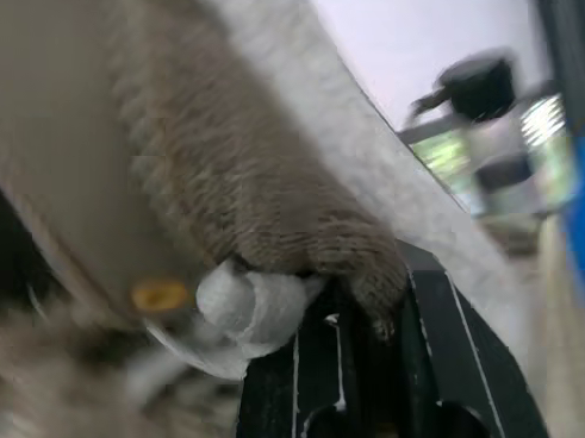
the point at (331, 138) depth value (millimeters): 88
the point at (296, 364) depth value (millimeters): 63
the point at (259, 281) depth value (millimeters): 67
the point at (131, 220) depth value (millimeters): 80
